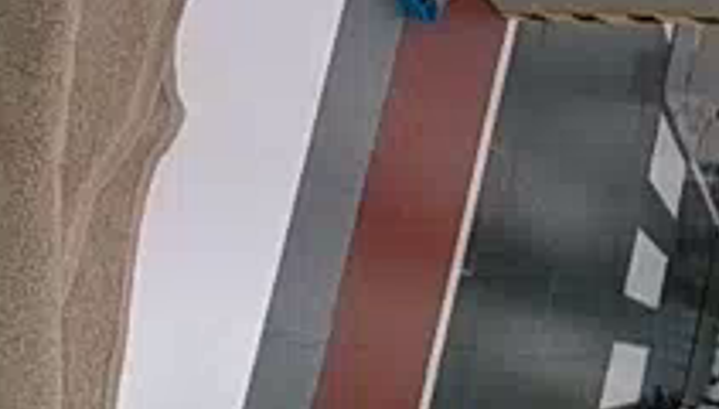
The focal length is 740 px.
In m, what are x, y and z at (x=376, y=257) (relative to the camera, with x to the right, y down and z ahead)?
(0.043, 0.164, 2.381)

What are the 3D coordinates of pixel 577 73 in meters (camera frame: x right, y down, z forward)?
(1.105, -0.687, 4.063)

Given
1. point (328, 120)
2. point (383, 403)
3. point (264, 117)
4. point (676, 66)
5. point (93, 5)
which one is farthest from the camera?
point (676, 66)

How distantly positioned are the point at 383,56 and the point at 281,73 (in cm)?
182.2

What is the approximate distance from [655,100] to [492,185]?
3506 millimetres

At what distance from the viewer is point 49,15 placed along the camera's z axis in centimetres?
23.3

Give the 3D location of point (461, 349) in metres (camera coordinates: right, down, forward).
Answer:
(0.410, 0.606, 3.253)

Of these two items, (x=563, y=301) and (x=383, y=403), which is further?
(x=563, y=301)

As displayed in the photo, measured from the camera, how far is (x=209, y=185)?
37.2cm

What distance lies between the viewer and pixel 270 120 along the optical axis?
40.7 cm

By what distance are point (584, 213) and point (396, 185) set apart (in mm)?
2623

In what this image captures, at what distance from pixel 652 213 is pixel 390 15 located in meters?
5.304

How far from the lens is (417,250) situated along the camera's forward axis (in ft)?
8.729

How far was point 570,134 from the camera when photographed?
4.178 meters

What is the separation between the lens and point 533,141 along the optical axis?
3.604m

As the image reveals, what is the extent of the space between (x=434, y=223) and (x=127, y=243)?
8.054 ft

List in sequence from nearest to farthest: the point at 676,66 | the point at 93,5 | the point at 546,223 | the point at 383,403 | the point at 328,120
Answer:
1. the point at 93,5
2. the point at 328,120
3. the point at 383,403
4. the point at 546,223
5. the point at 676,66

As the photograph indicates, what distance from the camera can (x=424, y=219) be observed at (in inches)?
105.34

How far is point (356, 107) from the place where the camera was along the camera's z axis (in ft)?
6.914

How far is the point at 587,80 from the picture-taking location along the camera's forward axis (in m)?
4.264

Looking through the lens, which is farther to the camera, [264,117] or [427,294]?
[427,294]

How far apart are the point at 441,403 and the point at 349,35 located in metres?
1.742

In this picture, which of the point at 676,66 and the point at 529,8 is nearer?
the point at 529,8
